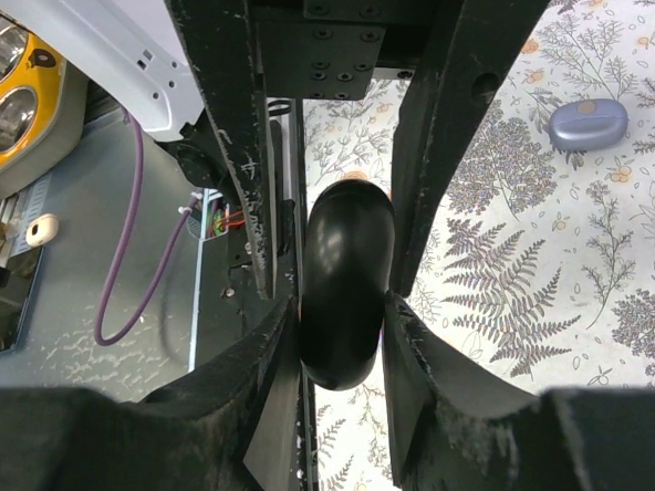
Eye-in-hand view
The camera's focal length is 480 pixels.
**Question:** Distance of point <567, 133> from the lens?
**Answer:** roughly 41.3 cm

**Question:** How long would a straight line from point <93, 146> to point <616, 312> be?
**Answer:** roughly 79.6 cm

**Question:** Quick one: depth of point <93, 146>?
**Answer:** roughly 81.3 cm

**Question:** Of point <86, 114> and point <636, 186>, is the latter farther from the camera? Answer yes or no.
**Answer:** no

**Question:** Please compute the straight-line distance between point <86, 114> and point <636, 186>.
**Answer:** roughly 86.5 cm

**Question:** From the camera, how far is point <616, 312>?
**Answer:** roughly 35.5 cm

